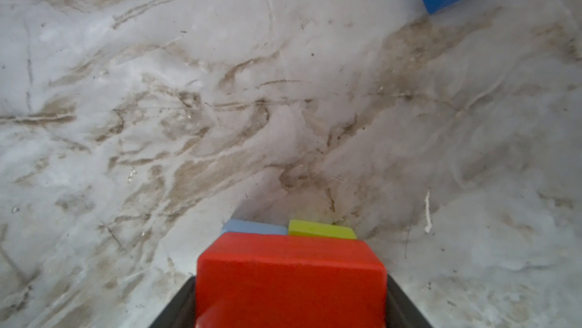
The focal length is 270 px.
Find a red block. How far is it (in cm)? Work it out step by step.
Location: (291, 295)
Edge pixels: (196, 294), (384, 305)
Apparent size = sqrt((384 - 196)**2 + (305 - 294)**2) = 188 px
True size ~ 5.8 cm
Depth = focal length * true size / apparent size = 270 * 5.8 / 188 = 8.3 cm
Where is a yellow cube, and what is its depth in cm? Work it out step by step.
Location: (307, 229)
Edge pixels: (288, 227), (353, 231)
Apparent size = sqrt((353 - 288)**2 + (231 - 227)**2) = 65 px
True size ~ 3.0 cm
Depth = focal length * true size / apparent size = 270 * 3.0 / 65 = 12.5 cm
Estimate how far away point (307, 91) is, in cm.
12.8
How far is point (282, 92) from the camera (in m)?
0.129
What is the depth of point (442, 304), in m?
0.124
